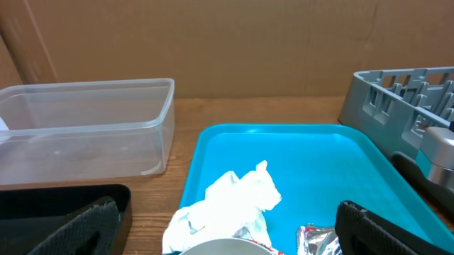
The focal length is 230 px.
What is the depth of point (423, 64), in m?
0.58
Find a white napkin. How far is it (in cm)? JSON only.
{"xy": [225, 216], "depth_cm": 24.0}
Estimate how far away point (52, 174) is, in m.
0.35
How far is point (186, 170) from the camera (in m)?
0.37
